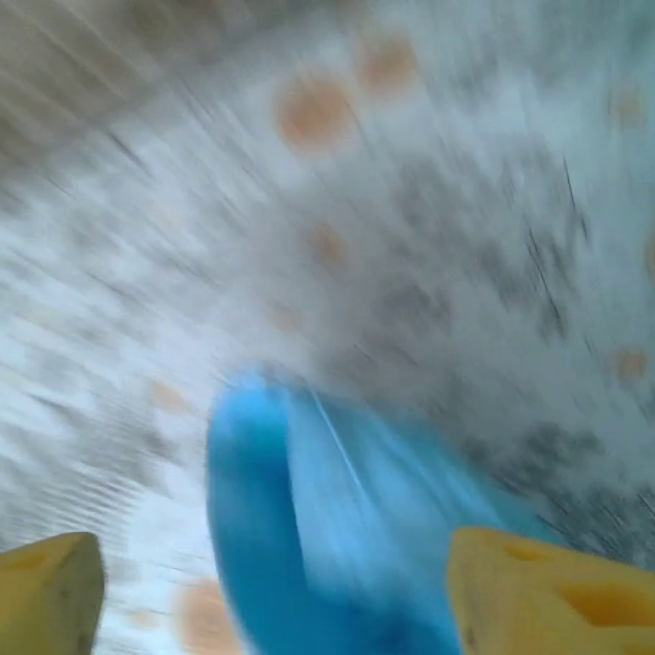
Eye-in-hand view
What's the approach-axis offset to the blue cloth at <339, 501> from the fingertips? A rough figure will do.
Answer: 11 cm
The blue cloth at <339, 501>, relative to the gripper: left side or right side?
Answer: Right
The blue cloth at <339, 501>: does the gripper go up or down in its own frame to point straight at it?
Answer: Down
